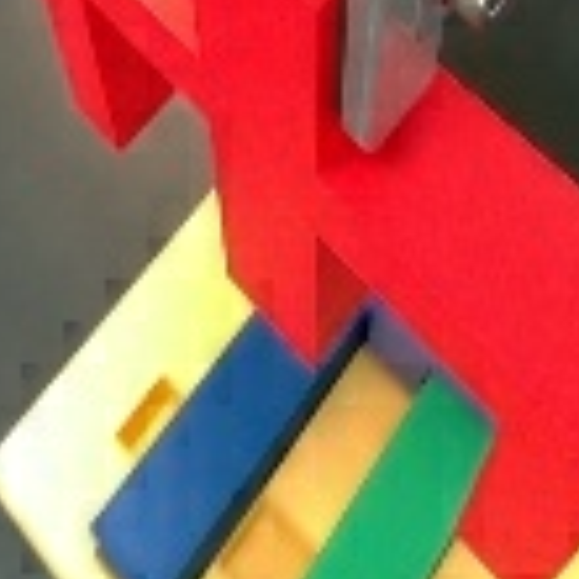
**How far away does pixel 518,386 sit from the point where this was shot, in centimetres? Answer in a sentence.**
Measured from the camera, pixel 518,386 is 13.2 centimetres away.

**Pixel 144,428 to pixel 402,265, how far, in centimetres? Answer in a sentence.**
Going straight from pixel 144,428 to pixel 402,265 covers 27.6 centimetres.

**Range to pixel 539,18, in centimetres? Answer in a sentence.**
The camera is separated from pixel 539,18 by 41.6 centimetres.

